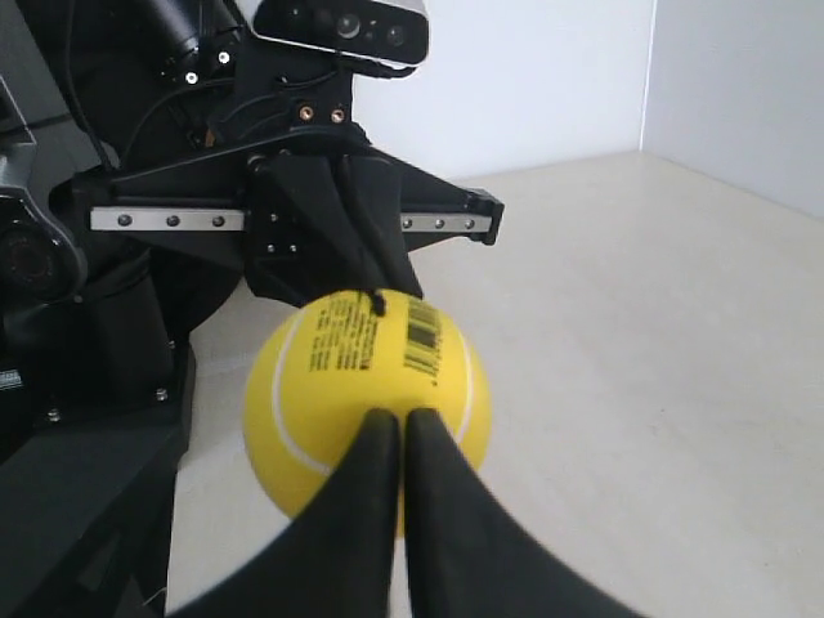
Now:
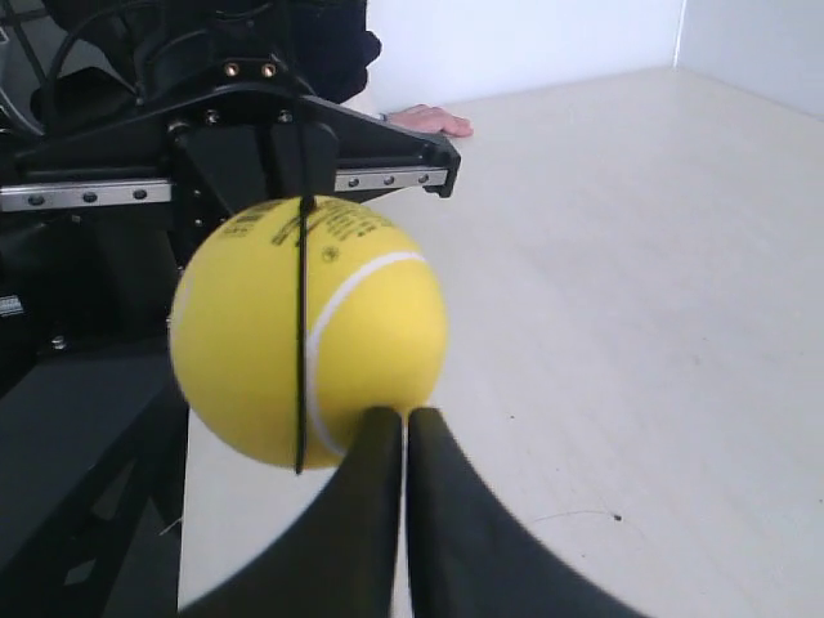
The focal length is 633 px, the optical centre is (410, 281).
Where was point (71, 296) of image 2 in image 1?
[68, 371]
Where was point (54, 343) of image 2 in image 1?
[50, 415]
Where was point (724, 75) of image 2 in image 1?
[686, 159]
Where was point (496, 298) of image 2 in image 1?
hidden
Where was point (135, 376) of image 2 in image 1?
[125, 448]
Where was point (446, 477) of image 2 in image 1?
on the gripper
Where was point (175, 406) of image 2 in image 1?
[162, 477]
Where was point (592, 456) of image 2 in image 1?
[557, 524]
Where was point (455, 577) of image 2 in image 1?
on the gripper
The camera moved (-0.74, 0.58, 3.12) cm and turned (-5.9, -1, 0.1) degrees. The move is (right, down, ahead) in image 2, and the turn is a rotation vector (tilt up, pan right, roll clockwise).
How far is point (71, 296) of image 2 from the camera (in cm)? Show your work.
In image 1: (68, 371)
Lens distortion: small
Without the rotation = (68, 371) rotated by (5.9, 1, -0.1) degrees = (85, 305)
Parallax in x = 85 - 71 = 14 px
Pixels from centre = 85 - 410 = -325 px
Depth = (focal length · move right - pixels from centre · move ahead) / parallax = (633 · (-0.74) - (-325) · 3.12) / 14 = (-468.42 - (-1014)) / 14 = 545.58 / 14 = 39.0 cm
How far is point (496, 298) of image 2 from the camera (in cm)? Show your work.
In image 1: hidden, so can't triangulate
Depth ≈ 45.2 cm
